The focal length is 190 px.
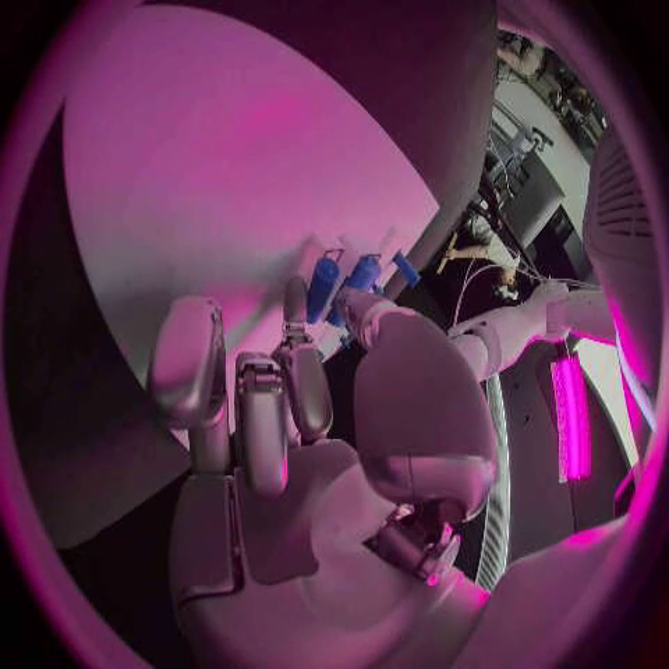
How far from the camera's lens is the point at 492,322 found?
29.8 centimetres

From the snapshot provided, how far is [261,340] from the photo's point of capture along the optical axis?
152 millimetres

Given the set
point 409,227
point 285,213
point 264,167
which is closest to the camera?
point 264,167

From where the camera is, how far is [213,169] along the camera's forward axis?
4.6 centimetres

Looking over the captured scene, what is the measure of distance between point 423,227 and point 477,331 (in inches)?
7.78

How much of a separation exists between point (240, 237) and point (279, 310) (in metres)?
0.07

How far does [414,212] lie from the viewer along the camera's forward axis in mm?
200

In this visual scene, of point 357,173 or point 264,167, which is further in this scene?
point 357,173

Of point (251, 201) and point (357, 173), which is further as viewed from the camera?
point (357, 173)

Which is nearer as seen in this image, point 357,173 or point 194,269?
point 194,269

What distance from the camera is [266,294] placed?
0.12 meters

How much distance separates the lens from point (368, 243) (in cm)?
17.0

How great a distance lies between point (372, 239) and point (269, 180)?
125mm

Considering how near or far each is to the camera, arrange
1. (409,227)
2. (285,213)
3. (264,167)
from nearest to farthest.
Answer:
(264,167) < (285,213) < (409,227)

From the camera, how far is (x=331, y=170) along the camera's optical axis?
0.269ft

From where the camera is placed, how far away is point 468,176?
0.870ft

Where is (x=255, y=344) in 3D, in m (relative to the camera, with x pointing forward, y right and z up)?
(0.150, -0.063, -0.008)

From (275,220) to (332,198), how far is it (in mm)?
37

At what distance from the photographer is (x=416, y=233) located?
0.865ft

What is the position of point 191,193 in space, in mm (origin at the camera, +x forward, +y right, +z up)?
(46, -47, 38)

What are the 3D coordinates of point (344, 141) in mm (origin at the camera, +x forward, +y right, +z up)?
(73, 7, 75)

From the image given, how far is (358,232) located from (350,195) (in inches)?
1.54

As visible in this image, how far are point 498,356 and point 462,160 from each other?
29.1 cm
